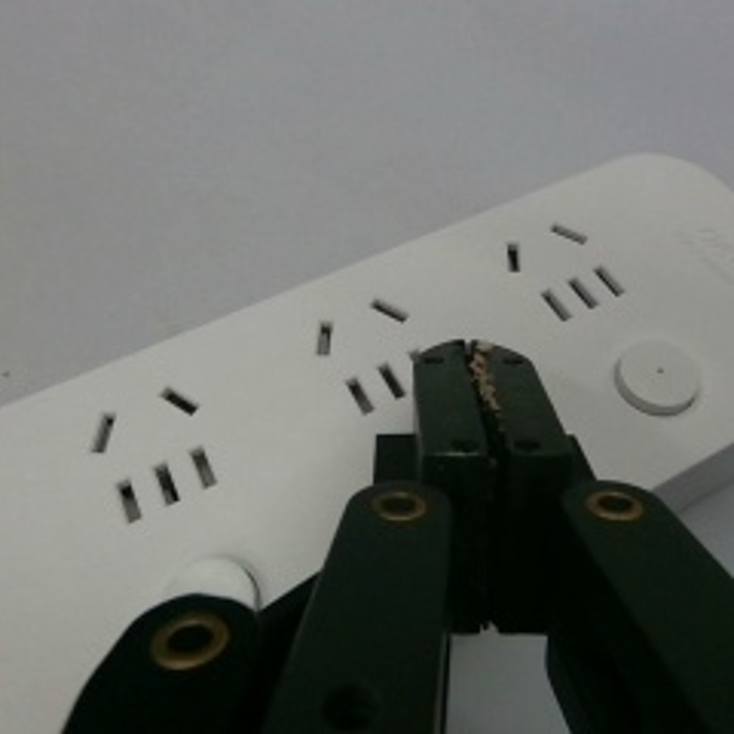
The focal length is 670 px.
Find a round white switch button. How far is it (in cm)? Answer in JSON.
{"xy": [656, 368], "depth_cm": 11.6}
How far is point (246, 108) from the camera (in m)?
0.203
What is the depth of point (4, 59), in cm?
21.8
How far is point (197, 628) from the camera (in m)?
0.061
